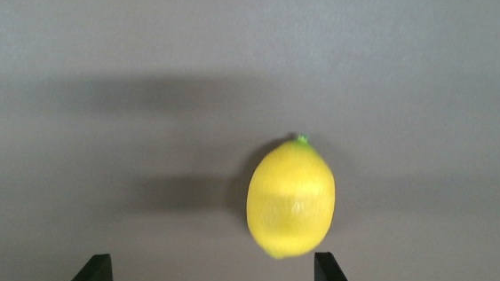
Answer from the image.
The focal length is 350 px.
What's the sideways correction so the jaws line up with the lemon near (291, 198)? Right 0.048 metres
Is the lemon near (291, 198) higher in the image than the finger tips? Yes
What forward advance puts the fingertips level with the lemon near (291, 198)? About 0.065 metres
